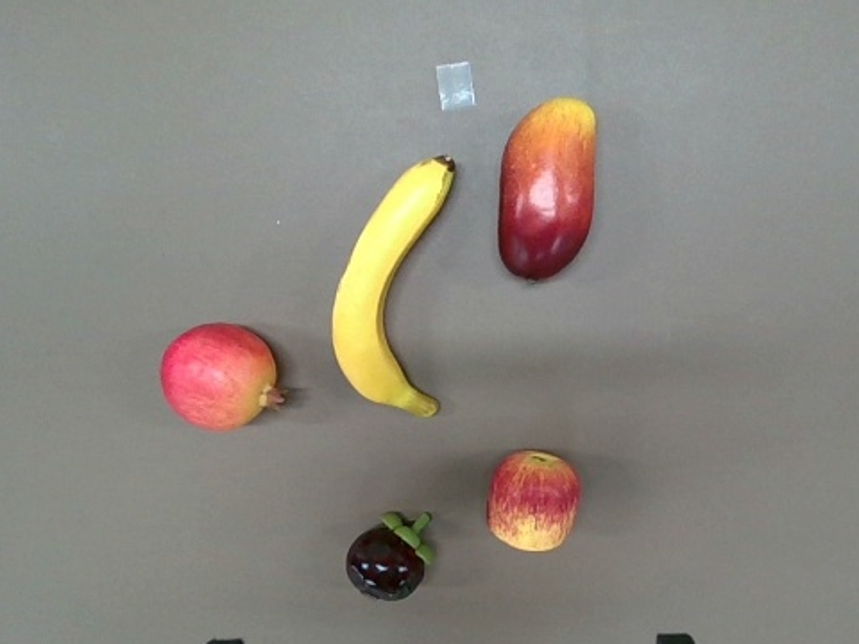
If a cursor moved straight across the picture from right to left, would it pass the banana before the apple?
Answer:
no
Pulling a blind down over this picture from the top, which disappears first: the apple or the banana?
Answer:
the banana
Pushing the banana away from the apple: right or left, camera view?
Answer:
left
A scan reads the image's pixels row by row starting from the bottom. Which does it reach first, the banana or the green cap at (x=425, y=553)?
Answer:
the green cap
